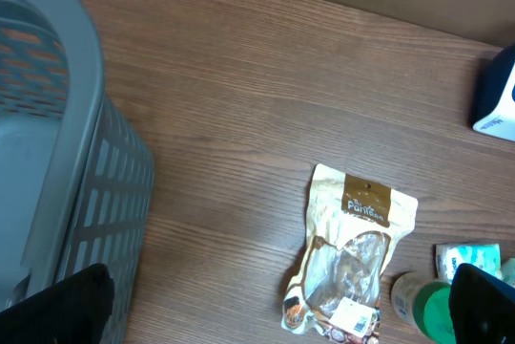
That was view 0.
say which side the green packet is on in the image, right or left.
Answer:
right
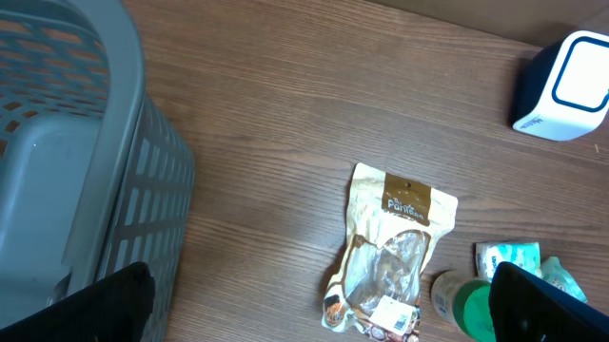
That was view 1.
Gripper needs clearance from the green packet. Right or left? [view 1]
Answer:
left
